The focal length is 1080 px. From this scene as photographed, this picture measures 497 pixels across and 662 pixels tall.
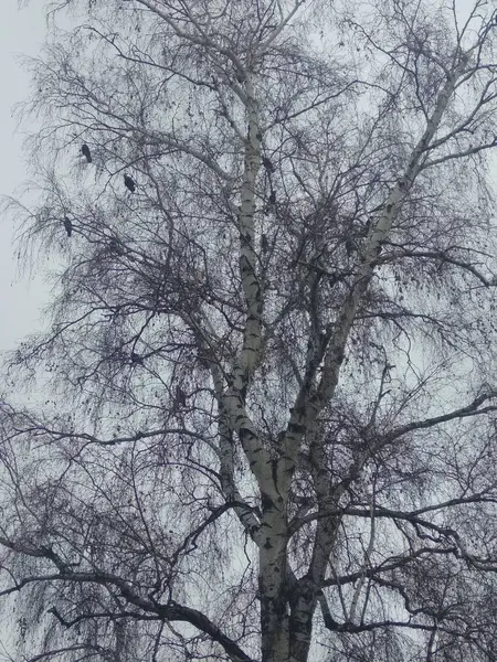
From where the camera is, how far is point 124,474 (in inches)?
336

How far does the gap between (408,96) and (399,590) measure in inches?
194

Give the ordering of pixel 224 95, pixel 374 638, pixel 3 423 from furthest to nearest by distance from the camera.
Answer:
pixel 224 95
pixel 3 423
pixel 374 638

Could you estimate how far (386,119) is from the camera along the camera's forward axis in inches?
407

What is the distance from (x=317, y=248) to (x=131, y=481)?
92.3 inches

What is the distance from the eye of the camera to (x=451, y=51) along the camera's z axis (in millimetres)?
10297

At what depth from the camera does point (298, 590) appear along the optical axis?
8.11 metres

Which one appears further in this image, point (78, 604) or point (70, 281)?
point (70, 281)

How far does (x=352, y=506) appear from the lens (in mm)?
8188

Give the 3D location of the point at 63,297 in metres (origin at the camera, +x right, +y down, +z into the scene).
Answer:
(-1.68, -0.31, 9.80)

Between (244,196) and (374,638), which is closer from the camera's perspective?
(374,638)

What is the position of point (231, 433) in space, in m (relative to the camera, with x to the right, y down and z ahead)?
(-0.15, 0.87, 9.21)

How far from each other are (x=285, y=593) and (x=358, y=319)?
2.47 metres

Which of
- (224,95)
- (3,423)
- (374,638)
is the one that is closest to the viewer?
(374,638)

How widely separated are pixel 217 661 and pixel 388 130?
512 cm

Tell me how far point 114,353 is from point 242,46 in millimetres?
3530

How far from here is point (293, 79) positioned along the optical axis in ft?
35.5

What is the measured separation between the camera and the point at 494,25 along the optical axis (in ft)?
31.8

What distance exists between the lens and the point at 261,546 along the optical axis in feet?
26.7

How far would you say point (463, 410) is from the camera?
8.55 meters

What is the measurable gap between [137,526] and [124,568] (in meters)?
0.45

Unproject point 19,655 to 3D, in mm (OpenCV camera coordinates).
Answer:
(-1765, 2504, 8289)
